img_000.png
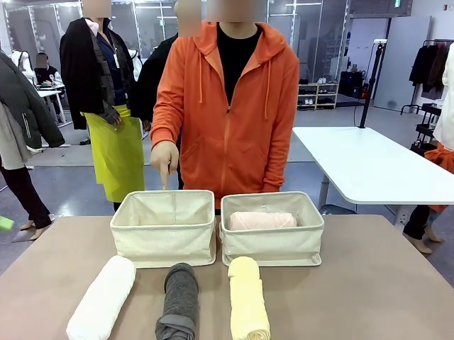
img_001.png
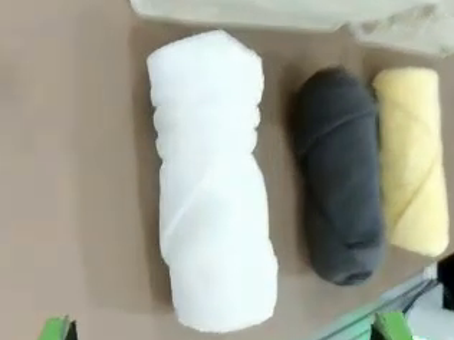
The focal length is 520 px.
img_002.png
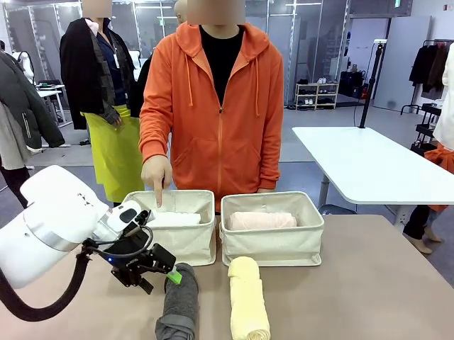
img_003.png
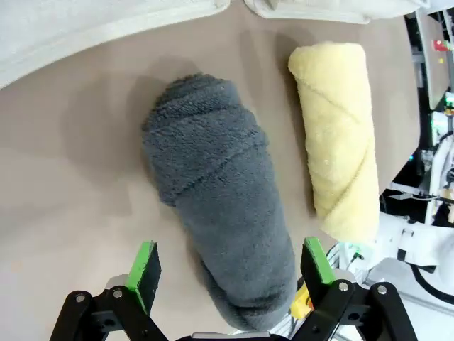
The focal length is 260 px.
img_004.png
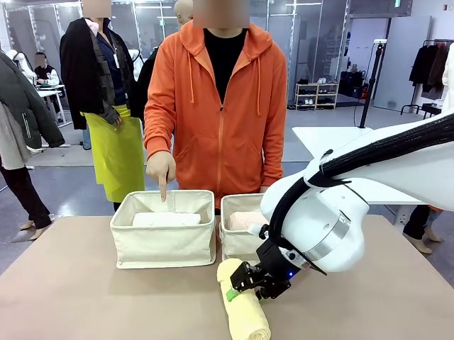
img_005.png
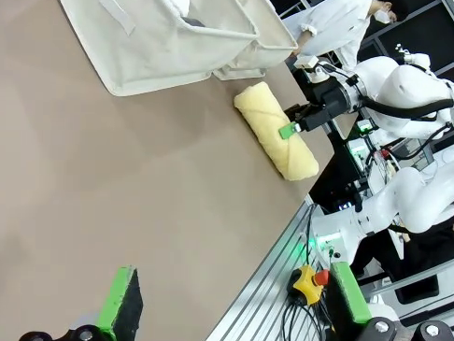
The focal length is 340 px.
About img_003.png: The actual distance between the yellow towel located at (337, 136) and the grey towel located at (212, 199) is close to 6in.
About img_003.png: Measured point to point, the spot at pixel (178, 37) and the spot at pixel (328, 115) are 6in apart.
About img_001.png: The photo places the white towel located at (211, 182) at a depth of 14in.
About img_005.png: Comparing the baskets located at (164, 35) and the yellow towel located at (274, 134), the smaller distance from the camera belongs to the baskets.
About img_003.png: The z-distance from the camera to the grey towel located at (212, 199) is 6in.
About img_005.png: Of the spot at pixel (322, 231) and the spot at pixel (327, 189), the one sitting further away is the spot at pixel (327, 189).
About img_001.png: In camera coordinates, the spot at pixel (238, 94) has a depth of 14in.
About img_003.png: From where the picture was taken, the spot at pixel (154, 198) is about 8in away.
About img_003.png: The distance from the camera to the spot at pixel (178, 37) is 7in.
